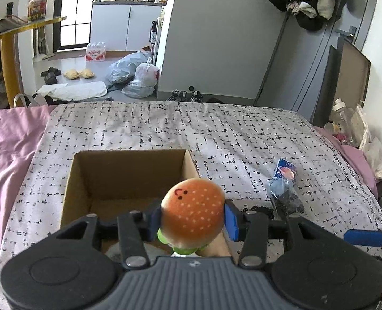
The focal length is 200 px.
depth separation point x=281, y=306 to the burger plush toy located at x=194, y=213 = 3.6 inches
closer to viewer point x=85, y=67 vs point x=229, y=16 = point x=229, y=16
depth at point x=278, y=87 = 58.0 inches
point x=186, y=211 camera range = 5.1 inches
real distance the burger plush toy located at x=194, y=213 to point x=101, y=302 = 3.7 inches
